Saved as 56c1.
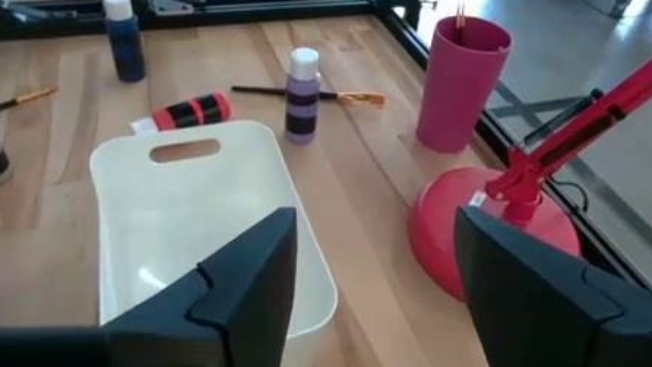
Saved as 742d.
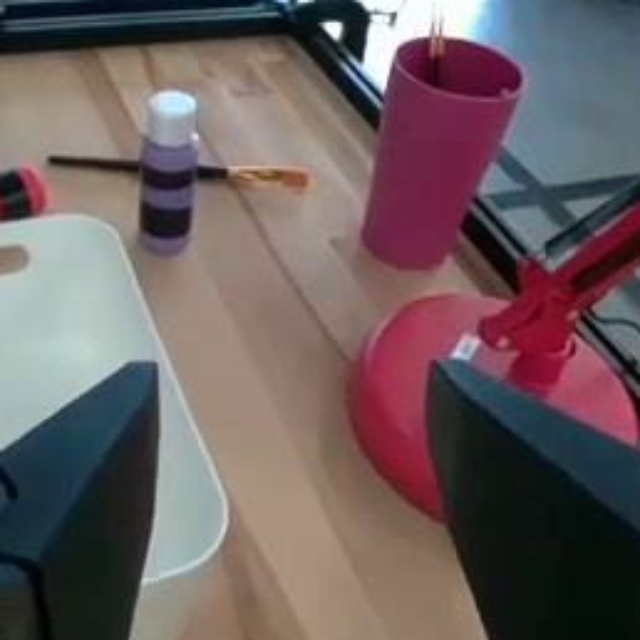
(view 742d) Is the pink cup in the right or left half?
Right
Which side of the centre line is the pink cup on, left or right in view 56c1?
Right
